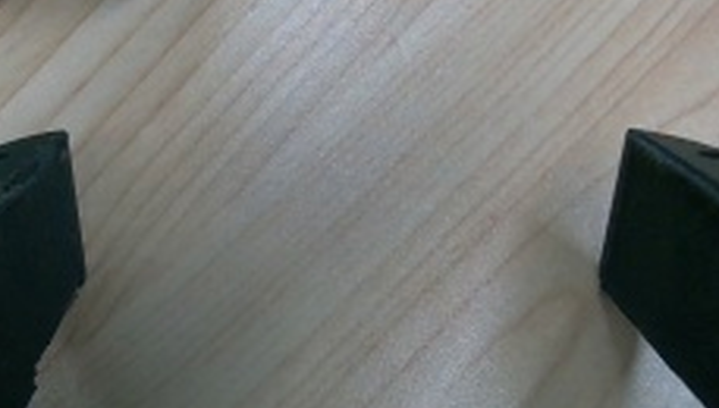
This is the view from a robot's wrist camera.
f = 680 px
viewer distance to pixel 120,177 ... 10.5 cm.
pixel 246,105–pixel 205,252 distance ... 2.7 cm.
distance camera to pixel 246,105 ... 11.3 cm.
